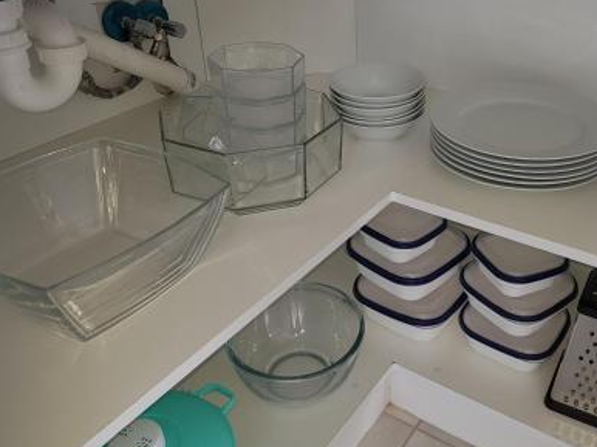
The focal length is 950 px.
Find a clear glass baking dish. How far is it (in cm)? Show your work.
Location: (255, 152)
Edges: (161, 136), (339, 164)
Size in the image = √((339 − 161)² + (164 − 136)²) = 180 px
Real size ≈ 22.4 cm
Distance from the camera = focal length × real size / size in the image = 950 × 22.4 / 180 = 118.2 cm
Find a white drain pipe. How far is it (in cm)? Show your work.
Location: (136, 62)
Edges: (75, 30), (197, 87)
Size in the image = √((197 − 75)² + (87 − 30)²) = 135 px
Real size ≈ 16.9 cm
Distance from the camera = focal length × real size / size in the image = 950 × 16.9 / 135 = 118.9 cm
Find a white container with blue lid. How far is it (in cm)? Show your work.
Location: (517, 307)
Edges: (467, 296), (565, 308)
Size in the image = √((565 − 467)² + (308 − 296)²) = 99 px
Real size ≈ 14.1 cm
Distance from the camera = focal length × real size / size in the image = 950 × 14.1 / 99 = 135.3 cm
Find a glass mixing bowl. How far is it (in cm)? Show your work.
Location: (299, 344)
Edges: (243, 379), (358, 308)
Size in the image = √((358 − 243)² + (379 − 308)²) = 135 px
Real size ≈ 21.0 cm
Distance from the camera = focal length × real size / size in the image = 950 × 21.0 / 135 = 147.8 cm
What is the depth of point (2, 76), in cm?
97.7
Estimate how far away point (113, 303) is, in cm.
101.6
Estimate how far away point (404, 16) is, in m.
1.518
